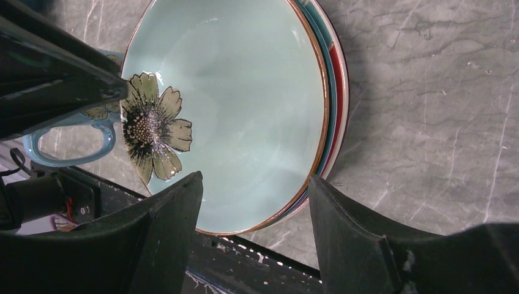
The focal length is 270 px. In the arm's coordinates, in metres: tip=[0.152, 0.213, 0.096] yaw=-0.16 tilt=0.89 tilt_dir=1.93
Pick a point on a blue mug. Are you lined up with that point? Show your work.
Blue mug: at (100, 117)
Spot straight below the gripper: (289, 165)
Offset right in the picture: about -0.224 m
Offset up in the picture: about 0.031 m
Picture right, in the arm's axes = (cos(yaw), sin(yaw)) = (cos(-0.16), sin(-0.16)) = (0.987, -0.159)
Picture up, in the arm's axes = (-sin(yaw), cos(yaw)) = (0.159, 0.987)
Move = offset right * picture right + offset up * picture up = -0.224 * (0.987, -0.159) + 0.031 * (0.159, 0.987) = (-0.216, 0.066) m
Target = tip + move = (0.152, 0.213) + (-0.216, 0.066) = (-0.064, 0.279) m
Distance to move = sqrt((-0.216)^2 + 0.066^2) = 0.226 m
Lined up (within 0.02 m)? 0.226 >= 0.02, so no
